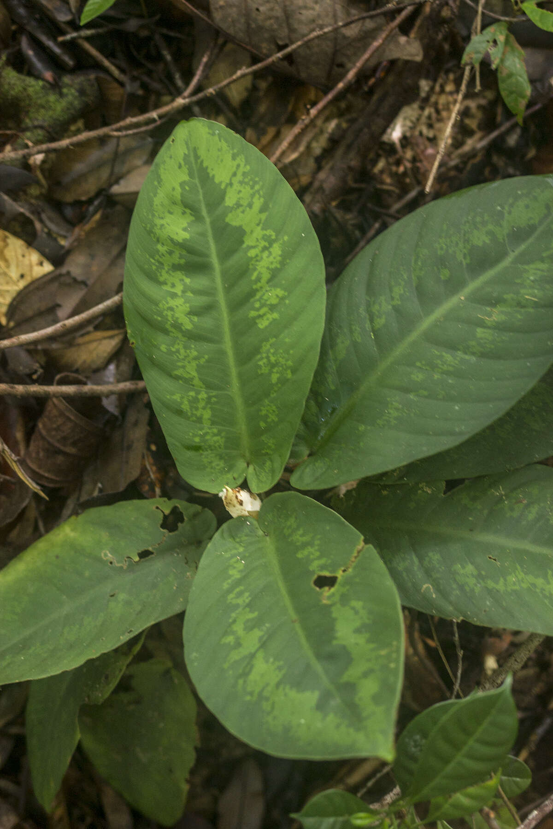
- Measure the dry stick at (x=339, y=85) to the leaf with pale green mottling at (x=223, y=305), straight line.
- About 143 mm.
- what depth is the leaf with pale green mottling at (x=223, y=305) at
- About 241 mm.
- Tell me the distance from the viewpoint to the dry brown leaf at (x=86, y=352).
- About 338 mm.
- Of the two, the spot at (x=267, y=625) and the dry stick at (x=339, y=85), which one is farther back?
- The dry stick at (x=339, y=85).
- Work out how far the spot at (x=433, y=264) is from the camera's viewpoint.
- About 236 mm.
